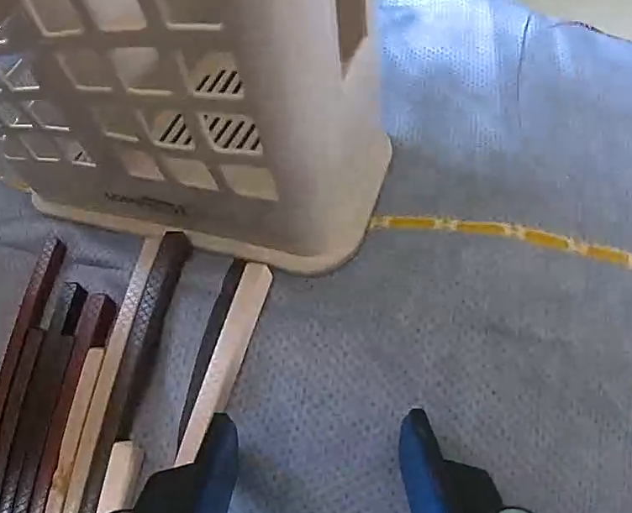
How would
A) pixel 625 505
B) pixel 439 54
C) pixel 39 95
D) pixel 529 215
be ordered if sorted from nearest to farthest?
pixel 625 505 < pixel 39 95 < pixel 529 215 < pixel 439 54

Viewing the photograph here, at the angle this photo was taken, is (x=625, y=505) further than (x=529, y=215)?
No

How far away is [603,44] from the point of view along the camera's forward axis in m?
0.185

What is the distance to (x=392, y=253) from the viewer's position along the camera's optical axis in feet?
0.486

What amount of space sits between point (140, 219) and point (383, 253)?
0.078 metres

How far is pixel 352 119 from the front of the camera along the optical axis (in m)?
0.127

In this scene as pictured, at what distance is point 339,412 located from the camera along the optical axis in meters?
0.125

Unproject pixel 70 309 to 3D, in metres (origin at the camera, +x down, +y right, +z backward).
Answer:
(0.015, -0.076, -0.146)

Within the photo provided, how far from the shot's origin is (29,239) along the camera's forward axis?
0.168m

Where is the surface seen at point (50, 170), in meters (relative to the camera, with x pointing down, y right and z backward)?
(-0.030, -0.088, -0.155)

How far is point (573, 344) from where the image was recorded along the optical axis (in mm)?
126

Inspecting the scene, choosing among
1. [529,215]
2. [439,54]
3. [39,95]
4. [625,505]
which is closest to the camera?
[625,505]

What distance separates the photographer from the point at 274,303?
0.471 feet

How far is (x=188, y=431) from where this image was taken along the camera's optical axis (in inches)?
4.92

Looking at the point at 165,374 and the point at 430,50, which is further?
the point at 430,50

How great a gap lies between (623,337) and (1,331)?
0.194m

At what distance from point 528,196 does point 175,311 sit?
11.3 cm

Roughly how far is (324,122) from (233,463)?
78mm

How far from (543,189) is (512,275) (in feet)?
0.114

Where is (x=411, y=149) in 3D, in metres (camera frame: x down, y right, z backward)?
(-0.036, 0.031, -0.166)

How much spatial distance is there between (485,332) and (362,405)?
38 mm

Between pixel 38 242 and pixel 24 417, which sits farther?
pixel 38 242

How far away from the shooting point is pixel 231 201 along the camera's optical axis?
13.7 cm
